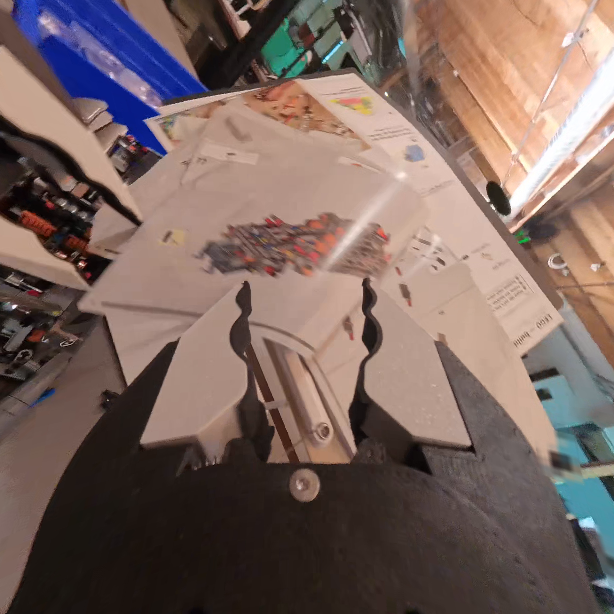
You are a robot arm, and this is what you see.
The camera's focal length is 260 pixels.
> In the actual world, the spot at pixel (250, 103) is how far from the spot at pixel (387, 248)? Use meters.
0.233
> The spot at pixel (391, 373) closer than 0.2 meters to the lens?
Yes
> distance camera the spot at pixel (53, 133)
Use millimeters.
138
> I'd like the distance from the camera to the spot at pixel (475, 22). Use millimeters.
3728
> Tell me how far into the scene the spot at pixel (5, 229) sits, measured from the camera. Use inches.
5.1
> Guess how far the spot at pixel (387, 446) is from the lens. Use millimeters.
68
